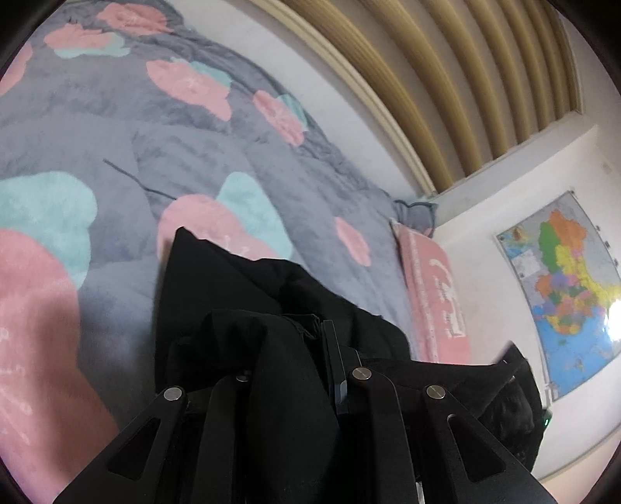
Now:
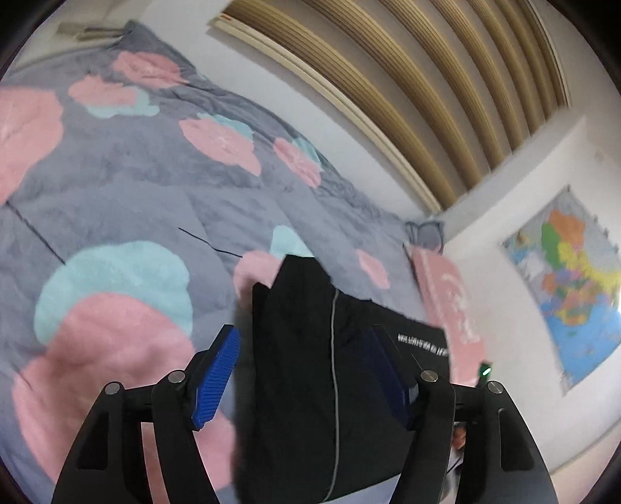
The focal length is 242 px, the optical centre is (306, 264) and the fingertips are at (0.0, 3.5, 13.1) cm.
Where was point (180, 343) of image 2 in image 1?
[65, 298]
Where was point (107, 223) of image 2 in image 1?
[29, 155]
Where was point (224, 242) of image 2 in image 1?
[158, 180]
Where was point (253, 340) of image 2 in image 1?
[159, 306]
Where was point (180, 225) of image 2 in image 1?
[108, 158]
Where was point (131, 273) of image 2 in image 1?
[33, 208]
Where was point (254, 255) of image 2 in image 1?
[193, 199]
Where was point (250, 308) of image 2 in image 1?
[165, 263]
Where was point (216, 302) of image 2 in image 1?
[125, 250]
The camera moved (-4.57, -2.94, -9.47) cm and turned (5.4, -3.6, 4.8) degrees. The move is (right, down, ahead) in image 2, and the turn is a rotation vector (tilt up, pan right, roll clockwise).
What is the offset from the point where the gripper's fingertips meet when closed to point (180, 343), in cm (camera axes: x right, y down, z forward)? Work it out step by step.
Match in image 1: (65, 298)
Lens distortion: too large to triangulate
Estimated depth ≈ 21.6 cm
Right of the camera ≈ -13.0 cm
Down from the camera ≈ 8.2 cm
From the fingertips = (right, down, depth) - fingertips = (-13.0, 8.2, 21.6) - (0.0, 3.5, 13.1) = (-13.0, 4.7, 8.5) cm
Between the fingers? no
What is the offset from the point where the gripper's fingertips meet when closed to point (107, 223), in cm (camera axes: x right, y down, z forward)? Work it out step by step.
Match in image 1: (29, 155)
Lens distortion: too large to triangulate
Estimated depth ≈ 20.9 cm
Right of the camera ≈ -23.4 cm
Down from the camera ≈ -4.8 cm
From the fingertips = (right, down, depth) - fingertips = (-23.4, -4.8, 20.9) - (0.0, 3.5, 13.1) = (-23.4, -8.3, 7.8) cm
Between the fingers? no
